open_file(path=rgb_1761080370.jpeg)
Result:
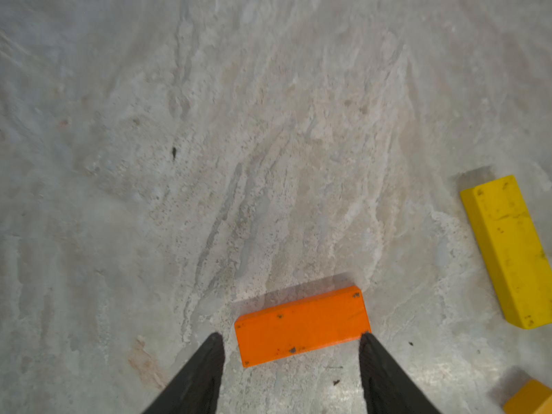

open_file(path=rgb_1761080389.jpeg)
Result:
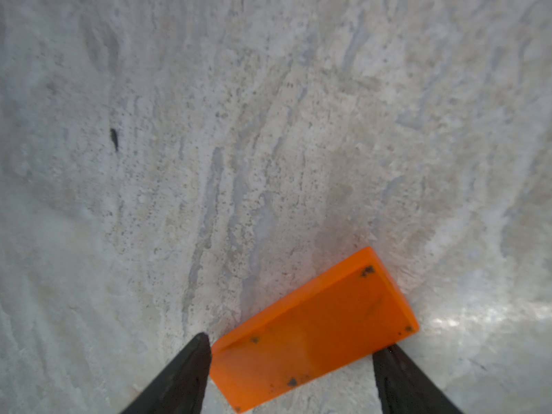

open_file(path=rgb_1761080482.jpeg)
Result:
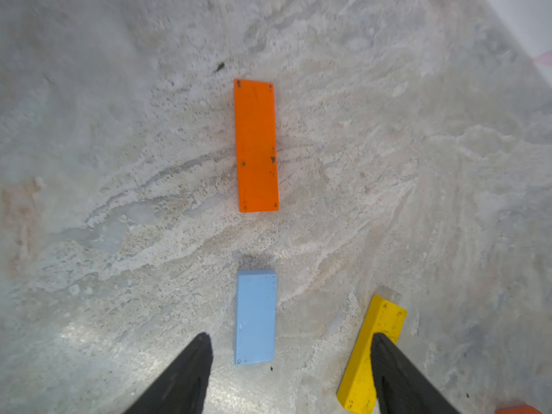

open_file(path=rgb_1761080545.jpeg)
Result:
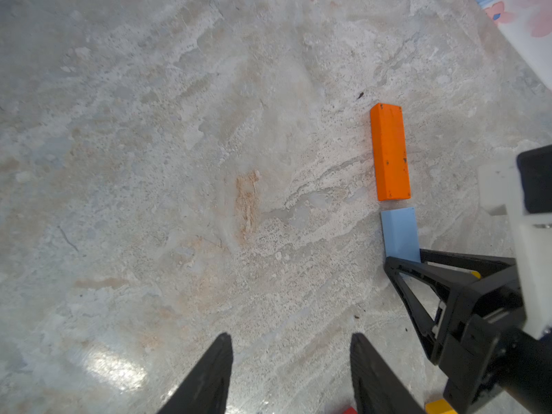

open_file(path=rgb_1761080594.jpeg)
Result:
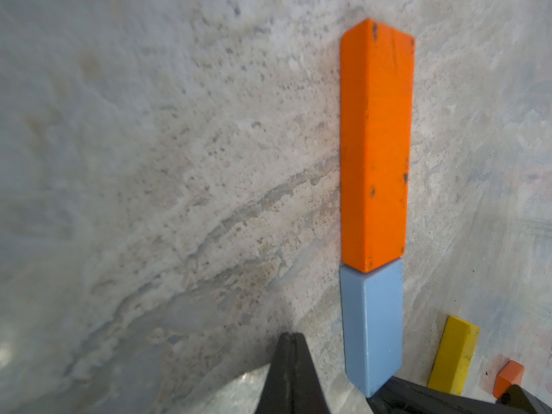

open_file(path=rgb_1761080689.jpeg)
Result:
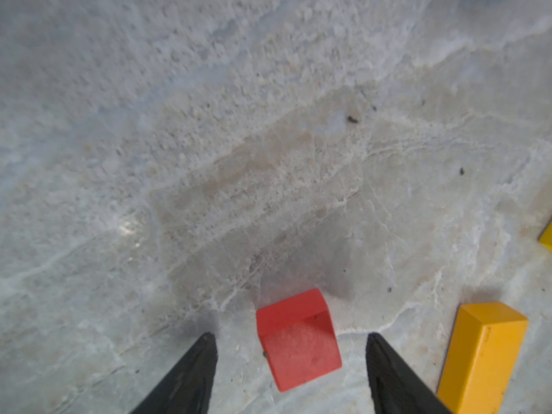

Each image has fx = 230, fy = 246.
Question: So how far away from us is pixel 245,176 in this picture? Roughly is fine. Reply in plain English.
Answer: In this image, the depth of pixel 245,176 is roughly 9 cm.

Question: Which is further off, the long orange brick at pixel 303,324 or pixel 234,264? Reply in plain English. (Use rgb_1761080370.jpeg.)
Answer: Of the long orange brick at pixel 303,324 and pixel 234,264, the one farther from the camera is pixel 234,264.

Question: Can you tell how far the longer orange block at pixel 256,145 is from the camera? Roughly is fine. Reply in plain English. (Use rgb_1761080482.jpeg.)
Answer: The z-distance from the camera to the longer orange block at pixel 256,145 is 17 cm.

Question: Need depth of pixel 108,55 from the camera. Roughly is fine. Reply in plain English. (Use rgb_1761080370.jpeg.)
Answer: Along the camera's viewing axis, pixel 108,55 is 21 cm out.

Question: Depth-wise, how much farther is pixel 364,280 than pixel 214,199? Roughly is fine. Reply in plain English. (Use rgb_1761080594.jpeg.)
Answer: Subtracting the depth of pixel 214,199 from that of pixel 364,280 gives 2 cm.

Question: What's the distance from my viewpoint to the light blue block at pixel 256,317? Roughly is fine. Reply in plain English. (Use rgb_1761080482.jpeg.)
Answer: The z-distance from the camera to the light blue block at pixel 256,317 is 17 cm.

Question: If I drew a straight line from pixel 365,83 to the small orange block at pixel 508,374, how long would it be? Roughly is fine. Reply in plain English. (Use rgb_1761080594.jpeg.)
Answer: Straight-line distance, pixel 365,83 to the small orange block at pixel 508,374: 42 cm.

